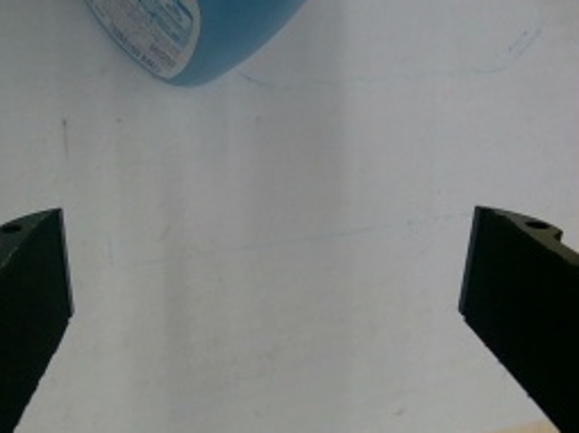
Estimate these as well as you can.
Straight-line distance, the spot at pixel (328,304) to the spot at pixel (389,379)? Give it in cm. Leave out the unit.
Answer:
5.5
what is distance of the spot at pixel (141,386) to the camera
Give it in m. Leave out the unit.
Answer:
0.219
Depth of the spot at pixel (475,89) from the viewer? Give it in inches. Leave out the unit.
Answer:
10.3
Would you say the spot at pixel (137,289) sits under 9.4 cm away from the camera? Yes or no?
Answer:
No
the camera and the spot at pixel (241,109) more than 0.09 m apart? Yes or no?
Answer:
Yes
